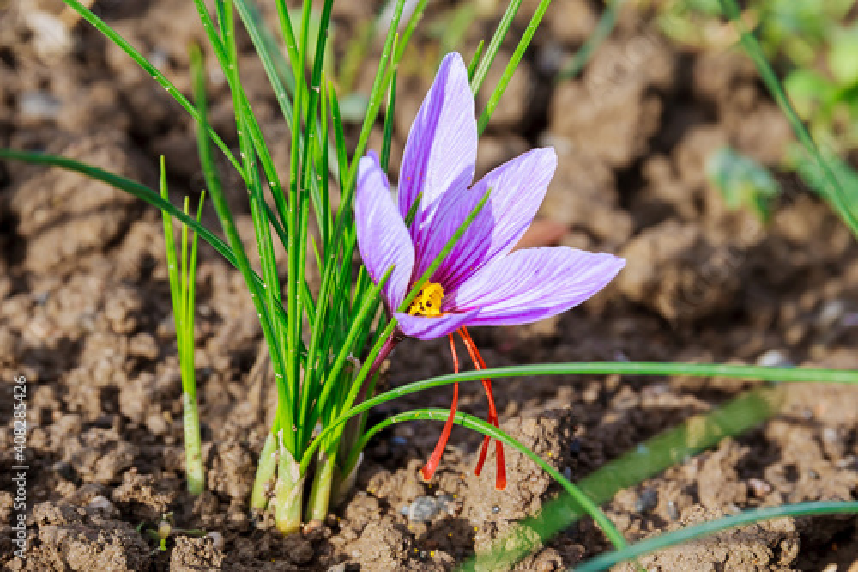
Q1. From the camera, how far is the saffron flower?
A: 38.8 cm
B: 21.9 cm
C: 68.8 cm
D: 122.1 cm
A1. B: 21.9 cm

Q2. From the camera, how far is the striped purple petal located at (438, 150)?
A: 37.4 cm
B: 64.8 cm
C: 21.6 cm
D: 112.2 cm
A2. C: 21.6 cm

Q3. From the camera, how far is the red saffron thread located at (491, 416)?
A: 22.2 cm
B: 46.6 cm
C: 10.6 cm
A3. A: 22.2 cm

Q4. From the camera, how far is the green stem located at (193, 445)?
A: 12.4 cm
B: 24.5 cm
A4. B: 24.5 cm

